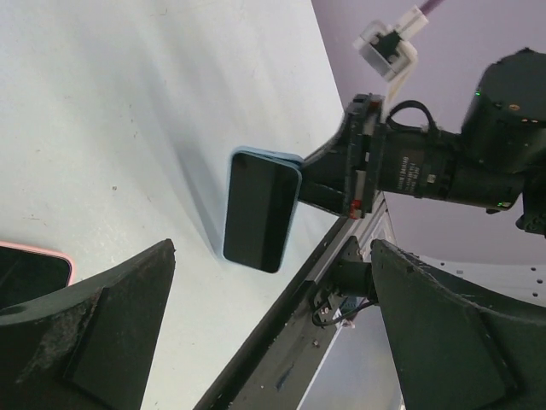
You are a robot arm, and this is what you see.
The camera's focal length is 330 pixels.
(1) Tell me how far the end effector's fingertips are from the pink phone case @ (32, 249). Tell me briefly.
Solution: I'd put it at 20.8 cm.
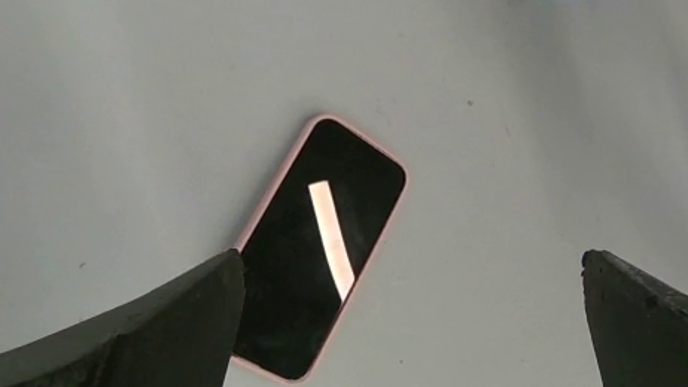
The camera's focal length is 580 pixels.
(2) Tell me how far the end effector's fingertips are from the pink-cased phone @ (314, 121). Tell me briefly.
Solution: I'd put it at 22.4 cm.
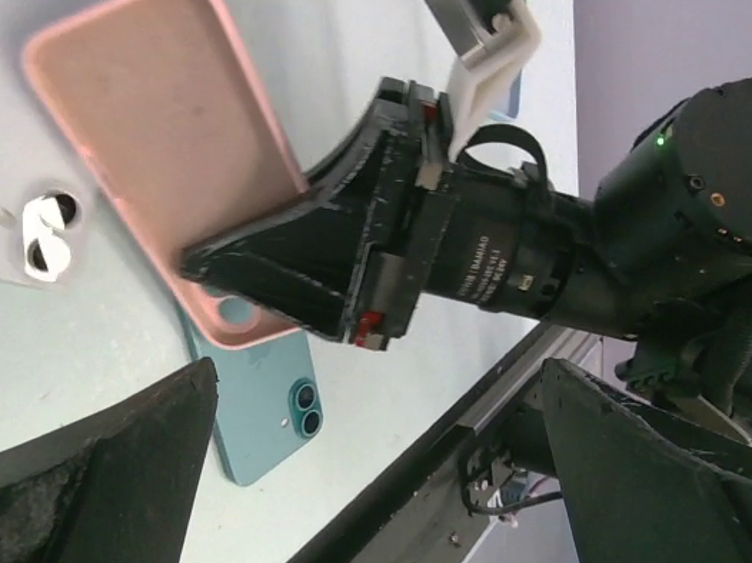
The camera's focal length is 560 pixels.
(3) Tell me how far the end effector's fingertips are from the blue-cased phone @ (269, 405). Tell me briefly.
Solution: I'd put it at 18.0 cm.
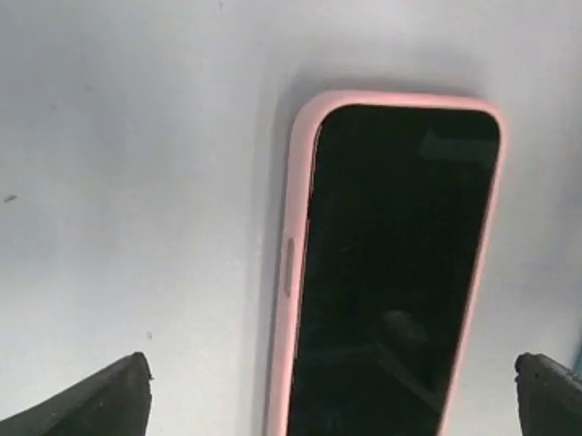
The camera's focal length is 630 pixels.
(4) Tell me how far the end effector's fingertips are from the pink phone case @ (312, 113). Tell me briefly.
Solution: I'd put it at 7.6 cm.
